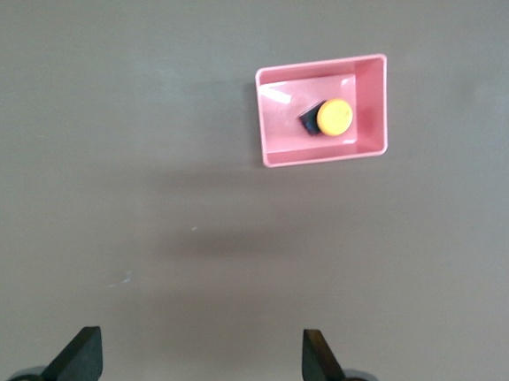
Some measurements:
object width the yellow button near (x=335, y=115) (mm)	40
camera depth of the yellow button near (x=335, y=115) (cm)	37.2
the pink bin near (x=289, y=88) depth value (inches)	17.3
